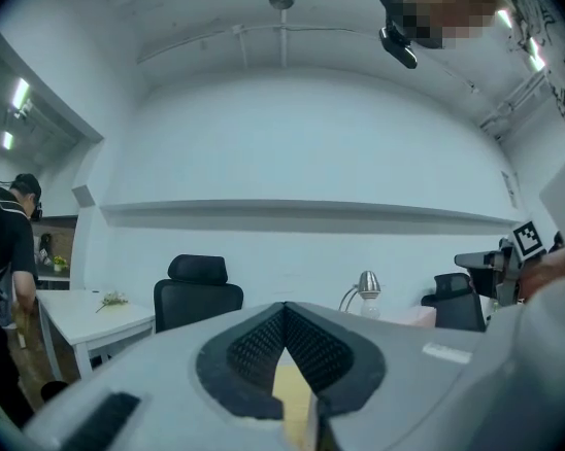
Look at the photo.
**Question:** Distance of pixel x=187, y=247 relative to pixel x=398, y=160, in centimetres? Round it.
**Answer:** 159 centimetres

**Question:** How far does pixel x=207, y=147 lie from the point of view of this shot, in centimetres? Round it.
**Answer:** 95 centimetres

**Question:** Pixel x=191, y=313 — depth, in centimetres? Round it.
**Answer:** 70 centimetres

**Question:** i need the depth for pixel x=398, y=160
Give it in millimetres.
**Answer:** 926 millimetres

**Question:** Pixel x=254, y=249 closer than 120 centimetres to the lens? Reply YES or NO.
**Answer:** YES

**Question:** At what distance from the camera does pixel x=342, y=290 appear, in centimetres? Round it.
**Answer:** 88 centimetres

